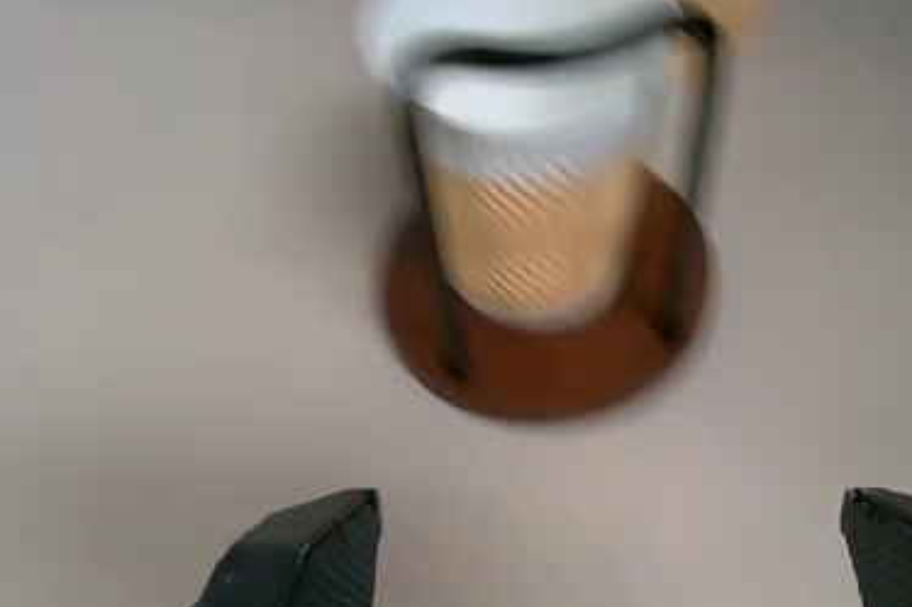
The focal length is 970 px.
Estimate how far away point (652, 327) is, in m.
0.294
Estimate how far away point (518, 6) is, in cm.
24.0
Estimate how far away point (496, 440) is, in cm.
29.0
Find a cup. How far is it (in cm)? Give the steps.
Pixel: (532, 152)
Edge pixels: (424, 161), (666, 70)
Span in the image = sqrt((666 - 424)^2 + (161 - 70)^2) = 259 px
Real span ≈ 6.0 cm
Depth = focal length * real span / span in the image = 970 * 6.0 / 259 = 22.5 cm
